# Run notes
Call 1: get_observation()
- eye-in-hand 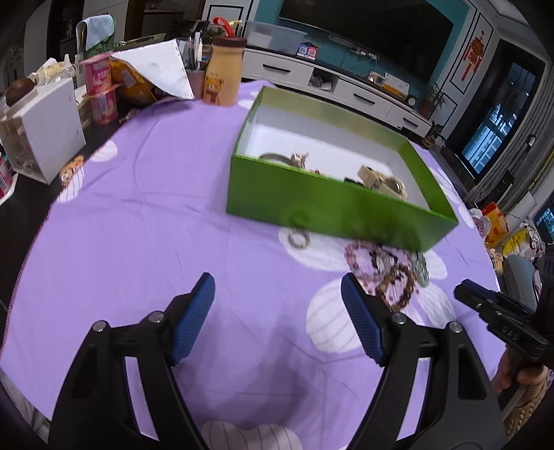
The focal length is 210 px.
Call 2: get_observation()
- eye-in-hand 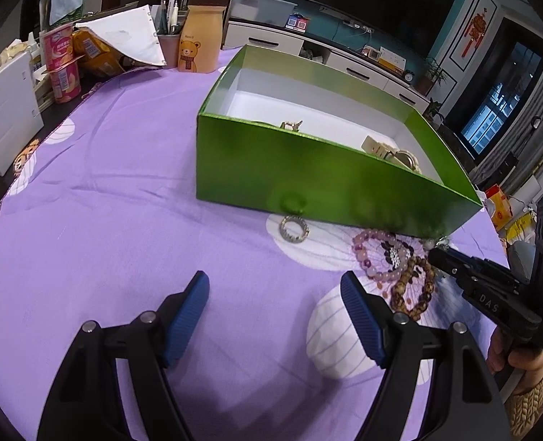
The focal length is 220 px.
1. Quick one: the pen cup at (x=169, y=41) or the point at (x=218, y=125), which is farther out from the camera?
The pen cup at (x=169, y=41) lies farther out.
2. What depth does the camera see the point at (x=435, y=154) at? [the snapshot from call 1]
Roughly 2.15 metres from the viewpoint.
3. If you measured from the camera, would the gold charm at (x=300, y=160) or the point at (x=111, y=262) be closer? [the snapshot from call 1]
The point at (x=111, y=262).
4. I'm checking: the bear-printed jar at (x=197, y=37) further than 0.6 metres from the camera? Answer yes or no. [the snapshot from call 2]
no
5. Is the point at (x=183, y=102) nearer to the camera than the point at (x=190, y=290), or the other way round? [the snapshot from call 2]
The point at (x=190, y=290), it seems.
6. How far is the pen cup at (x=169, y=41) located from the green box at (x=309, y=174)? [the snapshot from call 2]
I get 0.34 metres.
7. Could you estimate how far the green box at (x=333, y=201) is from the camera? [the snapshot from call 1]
Estimated at 0.19 metres.
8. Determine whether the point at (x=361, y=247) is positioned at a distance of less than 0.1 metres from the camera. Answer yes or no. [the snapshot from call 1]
no
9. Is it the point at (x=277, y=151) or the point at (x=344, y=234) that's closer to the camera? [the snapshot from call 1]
I'd say the point at (x=344, y=234).
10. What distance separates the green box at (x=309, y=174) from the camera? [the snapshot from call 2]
Somewhere near 0.14 metres.
